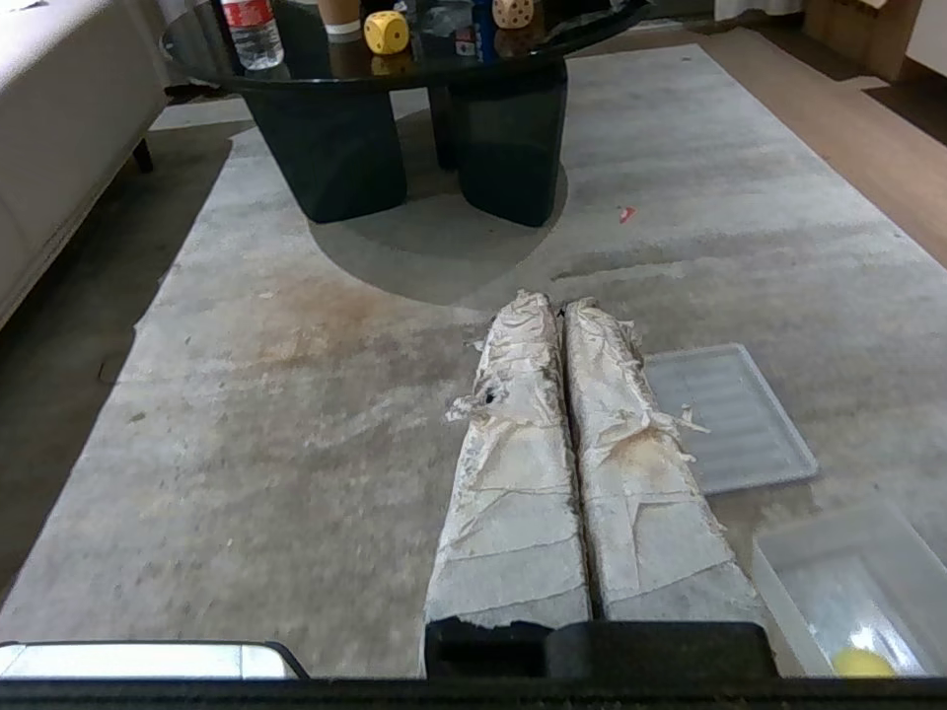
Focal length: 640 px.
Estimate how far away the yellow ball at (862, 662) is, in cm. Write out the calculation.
True span ≈ 5.6 cm
Edges: (832, 662), (888, 662)
Apparent span = 888 − 832 = 56 px
Distance from the camera = focal length × true span / apparent span = 640 × 5.6 / 56 = 64.0 cm
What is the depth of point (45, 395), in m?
1.11
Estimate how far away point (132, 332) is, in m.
1.23
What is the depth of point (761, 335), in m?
1.08
